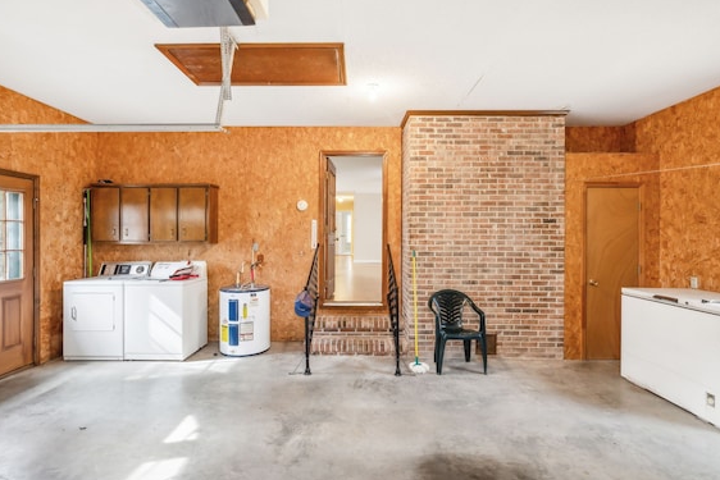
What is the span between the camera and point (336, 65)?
3.57 m

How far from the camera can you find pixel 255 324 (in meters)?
4.88

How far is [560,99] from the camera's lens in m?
4.42

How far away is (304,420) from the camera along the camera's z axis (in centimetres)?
318

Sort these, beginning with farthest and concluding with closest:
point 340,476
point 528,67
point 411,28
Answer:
point 528,67 → point 411,28 → point 340,476

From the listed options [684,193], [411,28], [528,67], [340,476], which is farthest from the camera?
[684,193]

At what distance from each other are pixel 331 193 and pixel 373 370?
2.91 meters

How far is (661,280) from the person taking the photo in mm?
4800

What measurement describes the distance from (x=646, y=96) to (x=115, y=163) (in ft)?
21.7

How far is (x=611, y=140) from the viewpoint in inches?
217

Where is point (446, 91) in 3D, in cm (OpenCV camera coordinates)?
(90, -156, 421)

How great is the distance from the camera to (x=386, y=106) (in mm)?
4681

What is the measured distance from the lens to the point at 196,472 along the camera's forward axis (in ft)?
8.10

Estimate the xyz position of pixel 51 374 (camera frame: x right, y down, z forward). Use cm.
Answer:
(-331, 145, 419)

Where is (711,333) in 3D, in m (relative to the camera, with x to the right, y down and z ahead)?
(2.81, 0.75, 3.22)

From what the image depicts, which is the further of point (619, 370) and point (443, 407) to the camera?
point (619, 370)

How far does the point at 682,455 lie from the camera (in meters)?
2.75

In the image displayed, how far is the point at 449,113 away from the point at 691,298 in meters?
3.04

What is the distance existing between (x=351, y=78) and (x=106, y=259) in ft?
13.8

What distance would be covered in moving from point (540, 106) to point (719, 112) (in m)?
1.64

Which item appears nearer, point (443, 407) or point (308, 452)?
point (308, 452)

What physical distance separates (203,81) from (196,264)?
2441 mm
